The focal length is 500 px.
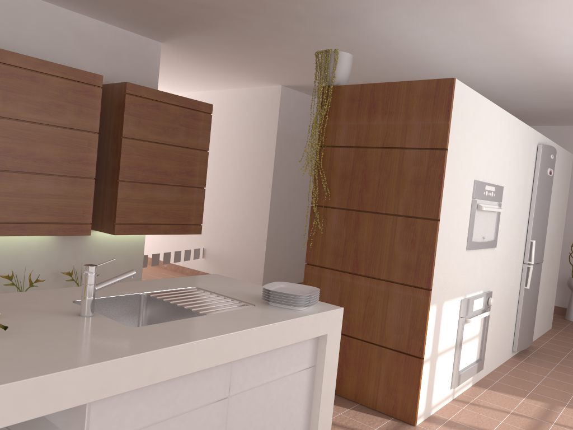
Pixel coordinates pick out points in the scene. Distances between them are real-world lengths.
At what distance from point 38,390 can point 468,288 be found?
9.22ft

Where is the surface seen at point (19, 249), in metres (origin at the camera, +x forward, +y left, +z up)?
(3.72, 2.00, -0.26)

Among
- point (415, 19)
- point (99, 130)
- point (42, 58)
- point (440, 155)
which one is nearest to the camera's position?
point (440, 155)

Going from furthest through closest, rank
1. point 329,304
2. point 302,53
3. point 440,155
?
point 302,53 > point 440,155 > point 329,304

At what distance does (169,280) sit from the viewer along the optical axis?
7.81ft

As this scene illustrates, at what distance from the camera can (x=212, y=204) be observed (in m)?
6.50

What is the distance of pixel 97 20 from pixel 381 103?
2.48 metres

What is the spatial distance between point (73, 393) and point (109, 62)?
349cm

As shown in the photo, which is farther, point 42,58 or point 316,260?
point 42,58

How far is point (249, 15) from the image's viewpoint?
11.6ft

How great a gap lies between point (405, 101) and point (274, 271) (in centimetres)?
352

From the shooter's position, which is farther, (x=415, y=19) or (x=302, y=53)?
(x=302, y=53)

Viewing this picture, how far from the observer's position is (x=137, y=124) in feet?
13.0

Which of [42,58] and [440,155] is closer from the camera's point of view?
[440,155]

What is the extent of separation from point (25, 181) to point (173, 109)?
1.36 metres

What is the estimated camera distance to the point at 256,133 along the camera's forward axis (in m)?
6.04

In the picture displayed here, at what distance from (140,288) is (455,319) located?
80.2 inches

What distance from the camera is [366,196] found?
10.2 ft

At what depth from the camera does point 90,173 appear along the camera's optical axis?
12.1 ft

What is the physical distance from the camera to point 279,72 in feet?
17.0

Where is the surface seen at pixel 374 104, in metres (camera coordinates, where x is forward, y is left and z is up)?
(3.08, -0.54, 0.68)

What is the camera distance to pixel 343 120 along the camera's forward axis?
322 centimetres

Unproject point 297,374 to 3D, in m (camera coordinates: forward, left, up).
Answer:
(2.02, -0.04, -0.65)
